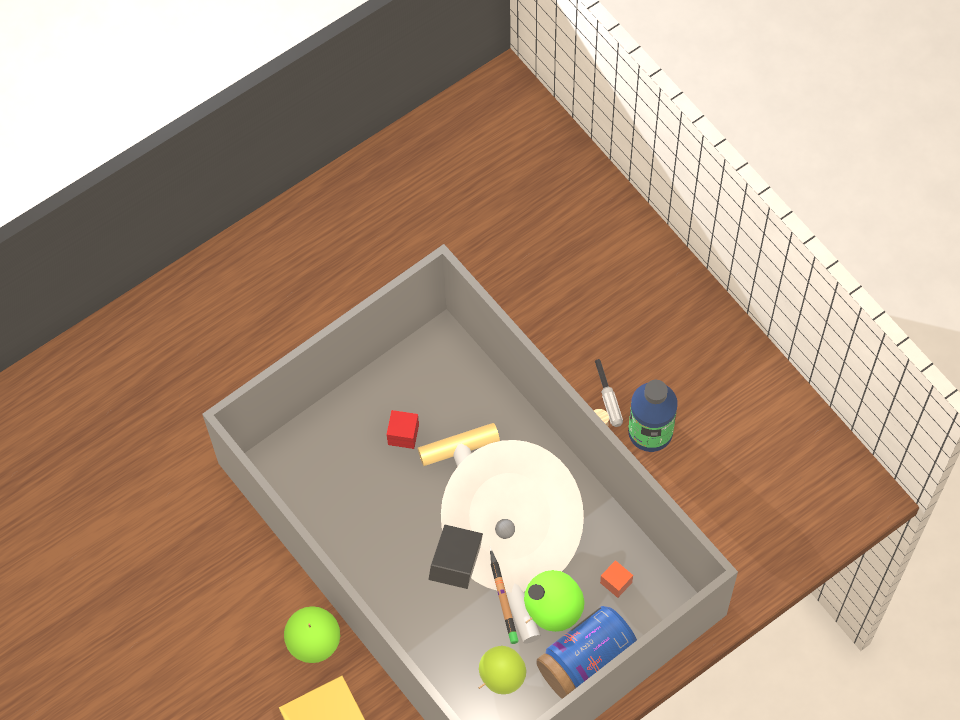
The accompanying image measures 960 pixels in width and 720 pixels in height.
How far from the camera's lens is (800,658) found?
3.488 m

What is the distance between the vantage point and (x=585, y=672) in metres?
2.778

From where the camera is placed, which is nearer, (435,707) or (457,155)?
(435,707)

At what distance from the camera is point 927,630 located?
3505 millimetres

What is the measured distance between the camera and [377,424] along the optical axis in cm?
300.3

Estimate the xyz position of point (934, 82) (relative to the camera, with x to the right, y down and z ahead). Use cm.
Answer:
(82.6, -50.4, 394.5)

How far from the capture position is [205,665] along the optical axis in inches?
112.72

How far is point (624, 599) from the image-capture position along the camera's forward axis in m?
2.888

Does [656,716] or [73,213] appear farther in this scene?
[656,716]

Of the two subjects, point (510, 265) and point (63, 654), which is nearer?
point (63, 654)

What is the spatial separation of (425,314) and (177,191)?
383 millimetres

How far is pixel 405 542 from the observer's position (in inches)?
115.29

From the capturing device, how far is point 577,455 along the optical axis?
9.751ft

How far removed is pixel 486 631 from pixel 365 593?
0.170 metres

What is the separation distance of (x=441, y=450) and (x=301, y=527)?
277 millimetres

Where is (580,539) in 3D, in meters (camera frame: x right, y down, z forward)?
(0.135, 0.242, 2.926)

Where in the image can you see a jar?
(585,650)

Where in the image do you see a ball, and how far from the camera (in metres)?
(505, 528), 2.859 metres

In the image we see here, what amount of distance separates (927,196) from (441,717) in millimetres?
1602
